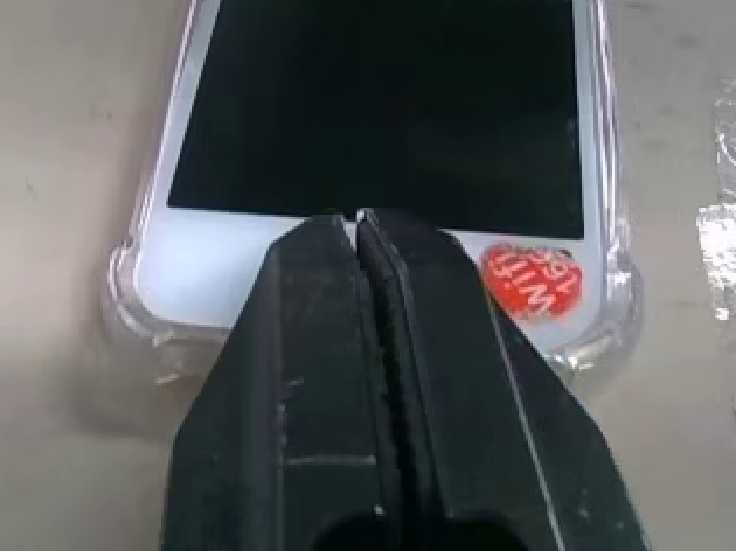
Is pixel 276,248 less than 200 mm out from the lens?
yes
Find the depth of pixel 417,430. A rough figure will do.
64 mm
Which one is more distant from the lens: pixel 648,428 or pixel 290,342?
pixel 648,428
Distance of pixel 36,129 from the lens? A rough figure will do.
124 mm
